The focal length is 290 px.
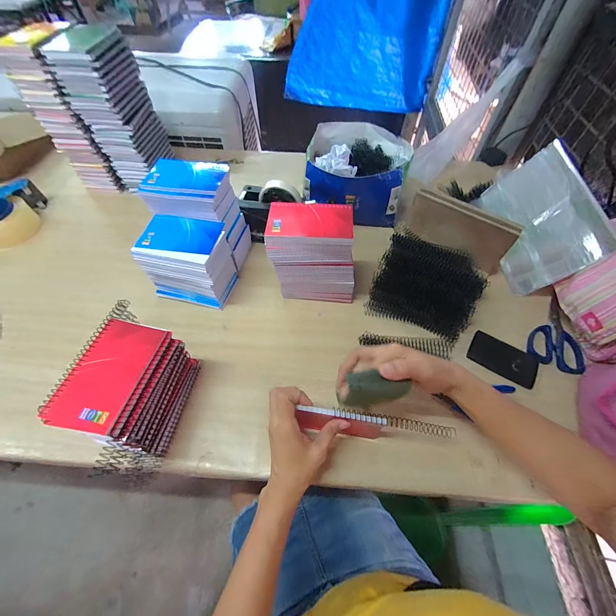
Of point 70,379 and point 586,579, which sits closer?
point 70,379

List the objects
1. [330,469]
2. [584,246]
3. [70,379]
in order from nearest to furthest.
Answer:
[70,379] → [330,469] → [584,246]

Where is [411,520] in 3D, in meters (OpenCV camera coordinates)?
(0.411, 0.841, 1.132)

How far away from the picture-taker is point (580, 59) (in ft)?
2.28

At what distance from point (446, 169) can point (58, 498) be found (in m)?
1.94

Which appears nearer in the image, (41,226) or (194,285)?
(194,285)

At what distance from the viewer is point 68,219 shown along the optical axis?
73.3 cm

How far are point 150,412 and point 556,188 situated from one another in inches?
31.83

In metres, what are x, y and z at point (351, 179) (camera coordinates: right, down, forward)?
(0.090, -0.267, 0.596)

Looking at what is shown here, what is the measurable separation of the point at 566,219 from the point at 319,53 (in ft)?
5.57

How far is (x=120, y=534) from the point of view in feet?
3.75

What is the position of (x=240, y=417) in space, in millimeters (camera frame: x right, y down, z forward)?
(-103, 167, 437)

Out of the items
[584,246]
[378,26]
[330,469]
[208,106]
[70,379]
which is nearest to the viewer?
[70,379]

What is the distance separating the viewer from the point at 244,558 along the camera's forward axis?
0.32 m

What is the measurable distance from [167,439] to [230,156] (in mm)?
792

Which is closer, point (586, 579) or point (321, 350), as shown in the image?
point (321, 350)

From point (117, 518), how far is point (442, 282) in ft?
4.94

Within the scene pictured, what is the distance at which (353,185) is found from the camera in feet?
1.98

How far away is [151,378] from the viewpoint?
1.195ft

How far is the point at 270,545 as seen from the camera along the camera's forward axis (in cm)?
32.2

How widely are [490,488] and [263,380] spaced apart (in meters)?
0.35

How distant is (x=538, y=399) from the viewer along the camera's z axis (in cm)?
46.8

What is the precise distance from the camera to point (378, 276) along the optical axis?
1.866ft
